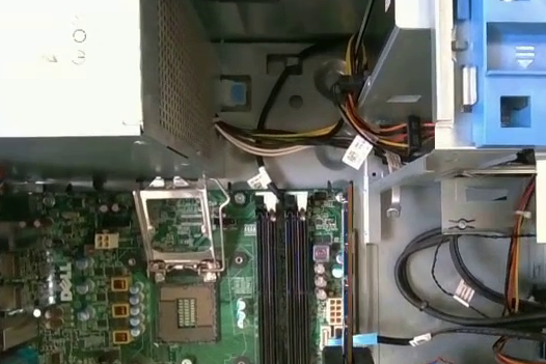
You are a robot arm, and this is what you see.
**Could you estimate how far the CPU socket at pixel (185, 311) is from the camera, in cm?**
28.8 centimetres.

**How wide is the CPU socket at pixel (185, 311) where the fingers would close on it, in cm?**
4.0 centimetres.

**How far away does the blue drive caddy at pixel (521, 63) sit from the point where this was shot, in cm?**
14.5 centimetres.

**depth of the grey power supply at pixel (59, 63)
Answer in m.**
0.144 metres.

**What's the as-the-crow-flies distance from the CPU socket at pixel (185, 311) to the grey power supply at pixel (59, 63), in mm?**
184 millimetres.

